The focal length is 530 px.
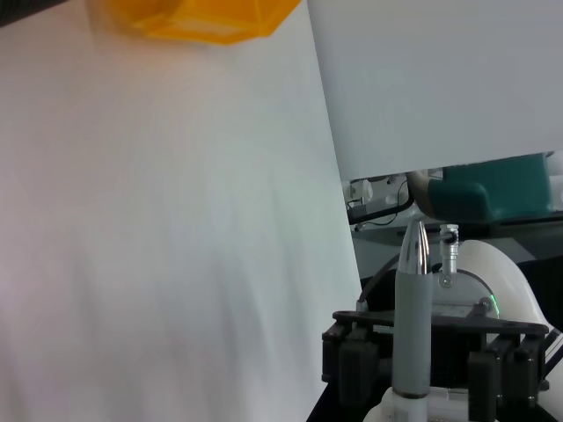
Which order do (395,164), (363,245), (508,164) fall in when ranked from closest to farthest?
(395,164) < (508,164) < (363,245)

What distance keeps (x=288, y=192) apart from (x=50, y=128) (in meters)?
0.316

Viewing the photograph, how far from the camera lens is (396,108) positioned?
0.724 m

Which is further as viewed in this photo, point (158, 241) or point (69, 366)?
point (158, 241)

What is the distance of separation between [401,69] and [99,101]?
474 millimetres

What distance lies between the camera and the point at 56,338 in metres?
0.291

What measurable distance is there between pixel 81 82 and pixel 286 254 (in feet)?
0.966

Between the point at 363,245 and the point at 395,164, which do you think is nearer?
the point at 395,164

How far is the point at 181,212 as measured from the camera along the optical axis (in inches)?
15.94

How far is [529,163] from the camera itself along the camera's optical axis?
5.126 feet

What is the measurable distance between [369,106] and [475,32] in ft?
0.515

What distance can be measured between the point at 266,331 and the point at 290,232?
0.393 ft

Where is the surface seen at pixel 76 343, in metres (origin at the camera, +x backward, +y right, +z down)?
(-0.303, -0.111, 0.073)

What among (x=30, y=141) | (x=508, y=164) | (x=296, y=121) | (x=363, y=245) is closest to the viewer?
(x=30, y=141)

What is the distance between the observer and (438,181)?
1.310 meters

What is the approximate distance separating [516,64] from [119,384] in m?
0.579

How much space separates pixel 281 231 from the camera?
56.0cm

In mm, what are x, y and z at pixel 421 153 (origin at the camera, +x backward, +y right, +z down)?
(-729, 198, -81)

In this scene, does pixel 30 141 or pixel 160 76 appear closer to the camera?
pixel 30 141

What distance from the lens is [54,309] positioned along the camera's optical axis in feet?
0.956

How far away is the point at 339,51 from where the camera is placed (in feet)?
2.403

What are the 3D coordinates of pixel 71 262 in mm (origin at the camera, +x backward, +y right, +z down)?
(-306, -115, 28)

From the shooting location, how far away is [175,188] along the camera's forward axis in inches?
15.80
